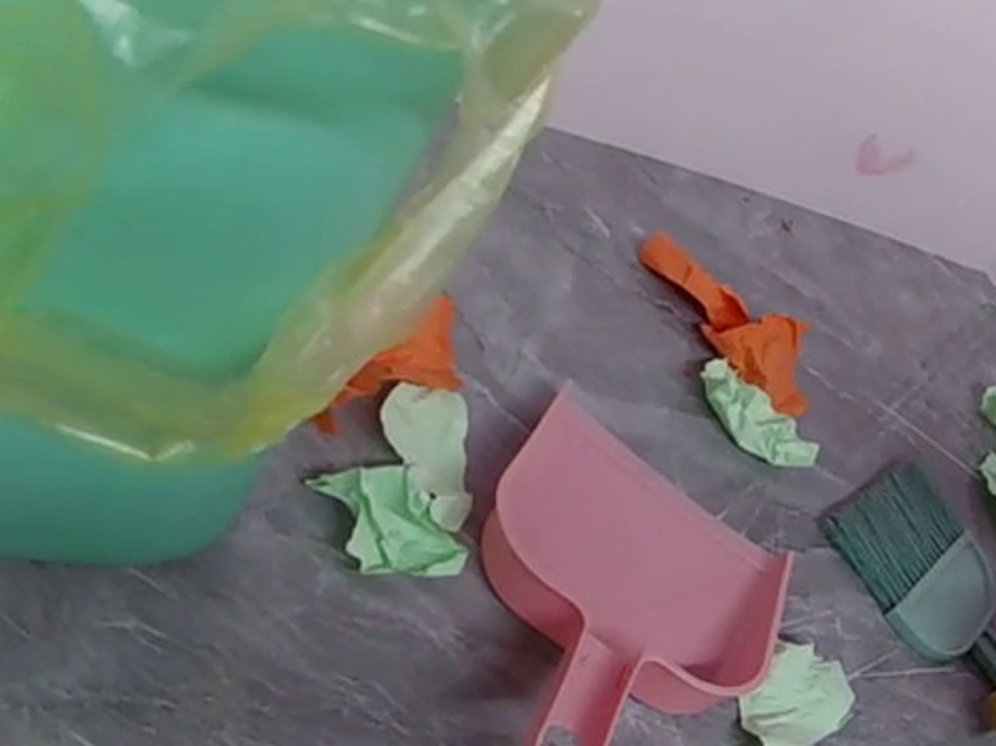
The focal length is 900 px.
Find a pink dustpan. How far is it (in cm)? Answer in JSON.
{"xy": [662, 605], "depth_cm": 38.7}
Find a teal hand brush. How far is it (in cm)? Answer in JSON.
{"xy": [910, 549], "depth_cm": 50.2}
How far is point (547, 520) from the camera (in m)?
0.384
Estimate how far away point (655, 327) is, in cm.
51.7
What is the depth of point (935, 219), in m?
0.801
